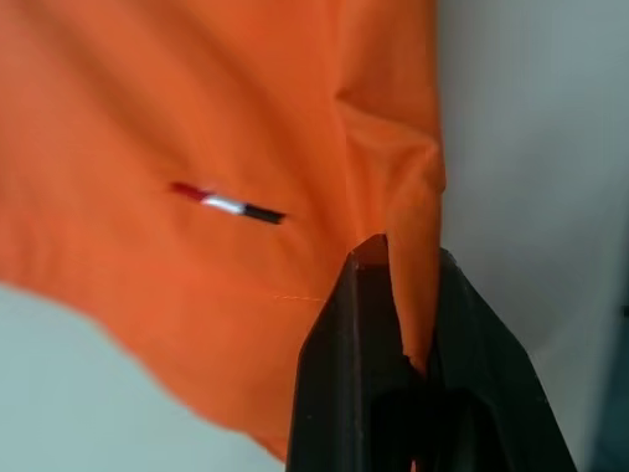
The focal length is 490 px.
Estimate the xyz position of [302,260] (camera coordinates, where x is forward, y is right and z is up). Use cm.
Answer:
(11.6, -0.3, -0.6)

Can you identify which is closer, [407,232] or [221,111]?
[407,232]

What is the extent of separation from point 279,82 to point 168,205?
45mm

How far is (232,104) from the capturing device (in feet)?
0.41

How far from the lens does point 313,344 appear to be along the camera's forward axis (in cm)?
6.6

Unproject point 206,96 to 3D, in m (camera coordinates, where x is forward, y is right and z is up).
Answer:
(0.130, -0.028, 0.037)

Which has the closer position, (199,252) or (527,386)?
(527,386)

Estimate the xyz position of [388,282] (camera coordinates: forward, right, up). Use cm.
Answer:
(7.0, 1.1, -0.7)

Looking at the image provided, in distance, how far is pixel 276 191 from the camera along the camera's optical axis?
0.12 meters

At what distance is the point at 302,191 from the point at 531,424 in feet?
0.24

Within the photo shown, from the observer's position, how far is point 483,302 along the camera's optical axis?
6.9cm

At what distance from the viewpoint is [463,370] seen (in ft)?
0.20

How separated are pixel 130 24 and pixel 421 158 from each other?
0.336 ft

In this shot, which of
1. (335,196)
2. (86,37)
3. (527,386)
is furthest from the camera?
(86,37)

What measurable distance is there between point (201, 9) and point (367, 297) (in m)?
0.10

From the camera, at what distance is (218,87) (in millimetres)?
128

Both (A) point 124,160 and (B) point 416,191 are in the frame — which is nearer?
(B) point 416,191

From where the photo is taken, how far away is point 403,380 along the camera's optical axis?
2.36 inches

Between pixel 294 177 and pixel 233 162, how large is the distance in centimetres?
1.8

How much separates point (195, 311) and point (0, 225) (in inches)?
3.38

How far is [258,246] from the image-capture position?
0.401ft

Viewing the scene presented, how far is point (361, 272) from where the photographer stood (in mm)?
72

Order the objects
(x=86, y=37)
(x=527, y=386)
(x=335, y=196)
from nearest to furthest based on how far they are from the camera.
(x=527, y=386), (x=335, y=196), (x=86, y=37)
